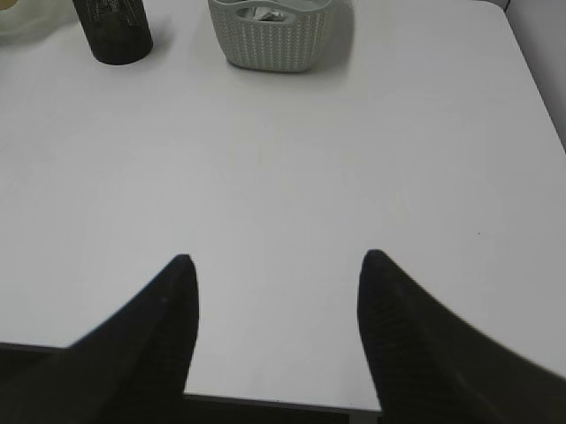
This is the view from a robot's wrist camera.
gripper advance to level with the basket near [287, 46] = 0.421 m
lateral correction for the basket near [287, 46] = right
